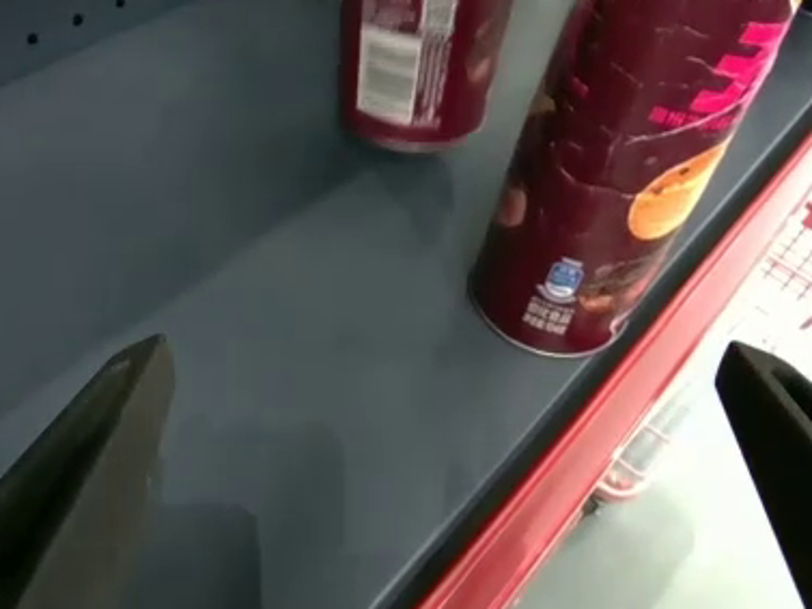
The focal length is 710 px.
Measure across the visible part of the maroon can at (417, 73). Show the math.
Physical size ≈ 6.0 cm
Edge pixels: (341, 73), (494, 73)
Size in pixels = 494 - 341 = 153 px
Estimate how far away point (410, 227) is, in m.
0.30
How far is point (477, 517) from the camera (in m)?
0.24
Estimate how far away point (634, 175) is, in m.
0.21
